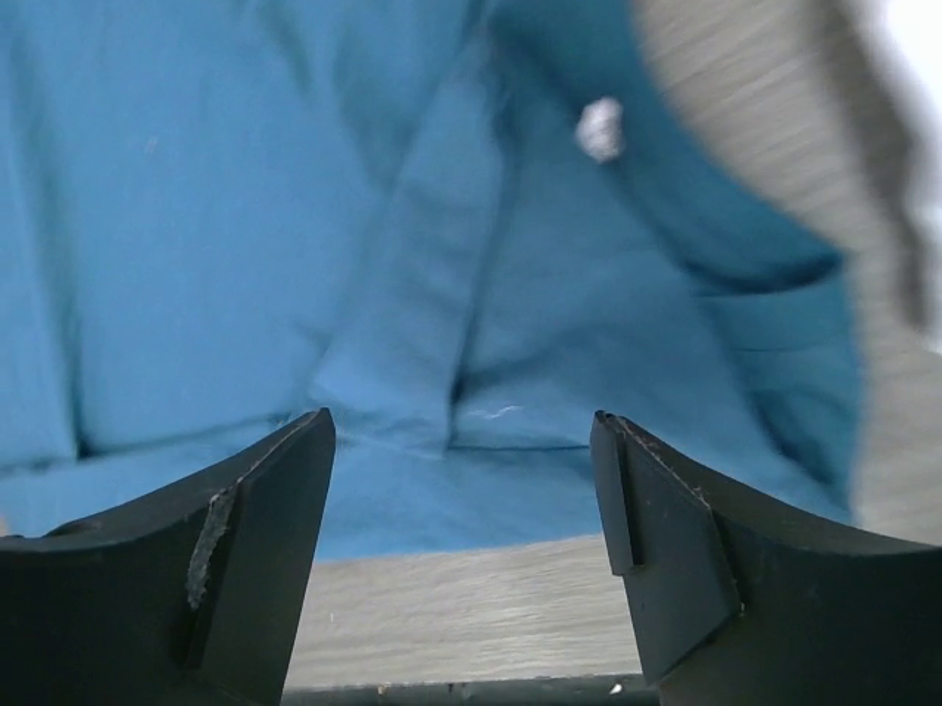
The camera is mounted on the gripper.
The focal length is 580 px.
From the viewpoint of someone looking out from the camera, is the blue cloth @ column 280, row 209 on their left or right?
Answer: left
Which half of the photo, left or right, would you crop off to keep the part of the blue cloth @ column 280, row 209?
Answer: right
